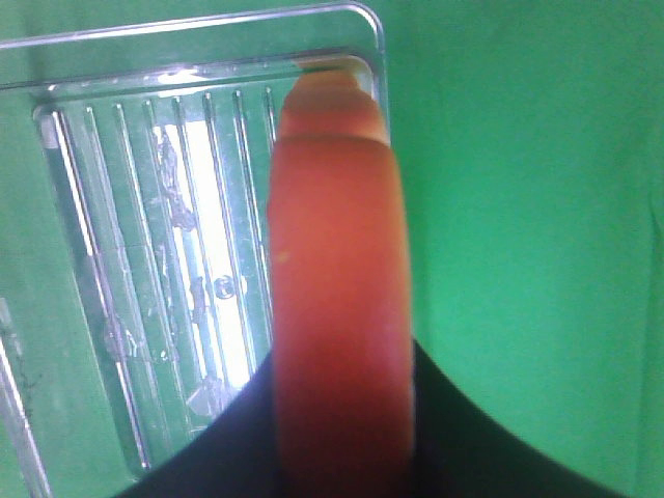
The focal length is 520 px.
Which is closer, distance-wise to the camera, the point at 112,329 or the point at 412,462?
the point at 412,462

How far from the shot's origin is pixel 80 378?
228mm

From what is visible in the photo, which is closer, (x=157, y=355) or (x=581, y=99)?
(x=581, y=99)

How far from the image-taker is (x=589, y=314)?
0.22 meters

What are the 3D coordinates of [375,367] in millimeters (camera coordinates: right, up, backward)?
(5, -17, -66)

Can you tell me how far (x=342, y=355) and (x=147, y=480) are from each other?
29 millimetres

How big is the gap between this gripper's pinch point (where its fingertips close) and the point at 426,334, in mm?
110

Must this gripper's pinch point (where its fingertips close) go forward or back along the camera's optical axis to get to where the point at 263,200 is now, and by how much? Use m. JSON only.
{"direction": "forward", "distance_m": 0.084}

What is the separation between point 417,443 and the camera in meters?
0.07

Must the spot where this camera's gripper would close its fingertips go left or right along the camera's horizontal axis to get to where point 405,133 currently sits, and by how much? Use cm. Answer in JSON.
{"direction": "right", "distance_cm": 2.7}

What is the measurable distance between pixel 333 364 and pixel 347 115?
3.8 centimetres

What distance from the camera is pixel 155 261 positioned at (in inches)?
8.33

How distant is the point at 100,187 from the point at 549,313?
18.9cm

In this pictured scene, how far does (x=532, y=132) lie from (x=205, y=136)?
0.12 meters

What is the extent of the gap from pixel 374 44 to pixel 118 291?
140mm

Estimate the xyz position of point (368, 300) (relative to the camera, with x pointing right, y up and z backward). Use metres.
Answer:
(0.005, -0.009, -0.066)

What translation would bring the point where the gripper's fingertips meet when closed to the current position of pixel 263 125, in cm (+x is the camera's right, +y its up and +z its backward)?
(-2.6, 7.1, -7.5)

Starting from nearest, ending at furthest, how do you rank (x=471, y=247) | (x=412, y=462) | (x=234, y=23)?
1. (x=412, y=462)
2. (x=234, y=23)
3. (x=471, y=247)

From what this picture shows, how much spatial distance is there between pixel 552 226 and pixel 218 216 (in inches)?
5.23

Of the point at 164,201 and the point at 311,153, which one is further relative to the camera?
the point at 164,201

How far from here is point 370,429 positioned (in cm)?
6.6

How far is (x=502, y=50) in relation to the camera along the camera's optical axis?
0.19 m

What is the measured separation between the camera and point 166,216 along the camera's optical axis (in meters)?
0.21

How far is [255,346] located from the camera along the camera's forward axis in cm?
22.3

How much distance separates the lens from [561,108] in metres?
0.19

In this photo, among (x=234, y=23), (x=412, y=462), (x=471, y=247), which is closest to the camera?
(x=412, y=462)

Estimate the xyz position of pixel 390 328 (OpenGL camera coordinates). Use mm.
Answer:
(7, -13, -67)
